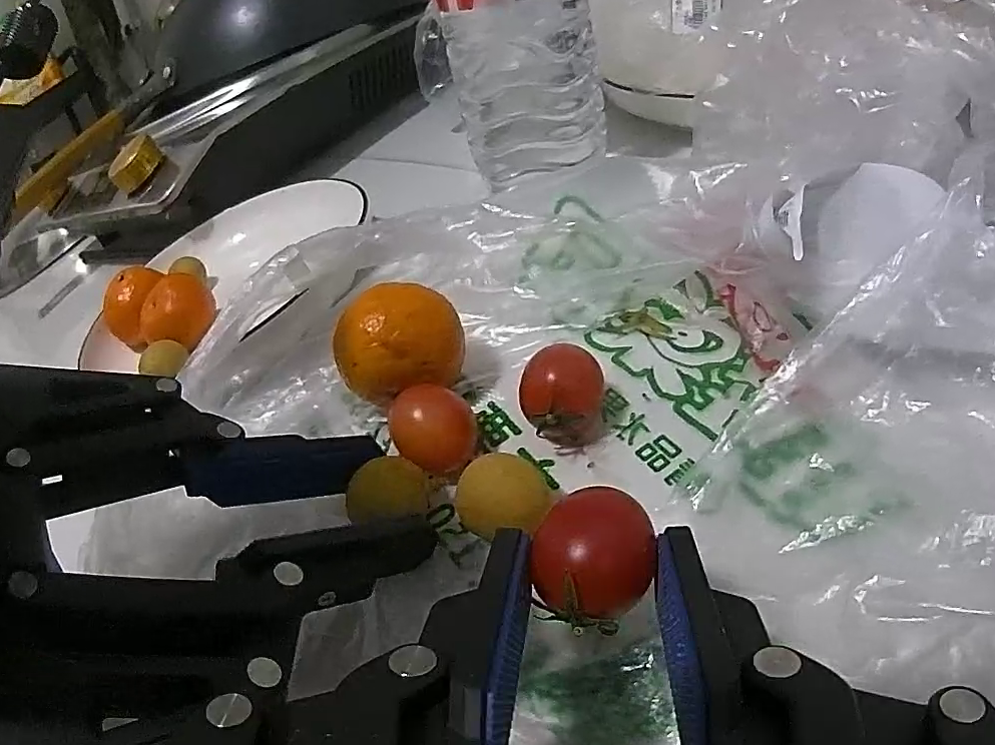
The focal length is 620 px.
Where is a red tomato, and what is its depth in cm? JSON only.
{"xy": [592, 552], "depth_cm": 11.1}
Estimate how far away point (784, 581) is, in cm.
14.2
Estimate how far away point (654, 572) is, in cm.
11.6
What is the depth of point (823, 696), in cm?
6.9
